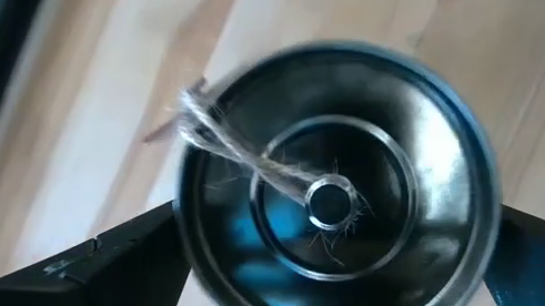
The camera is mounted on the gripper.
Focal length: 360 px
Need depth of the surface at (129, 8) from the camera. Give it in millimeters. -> Depth: 192 millimeters.
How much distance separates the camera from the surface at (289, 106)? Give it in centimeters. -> The depth is 9.4 centimeters.
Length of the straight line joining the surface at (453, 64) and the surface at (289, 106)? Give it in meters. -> Roughly 0.107 meters.
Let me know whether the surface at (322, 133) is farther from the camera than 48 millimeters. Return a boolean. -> true
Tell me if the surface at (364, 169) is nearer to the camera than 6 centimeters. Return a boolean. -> false
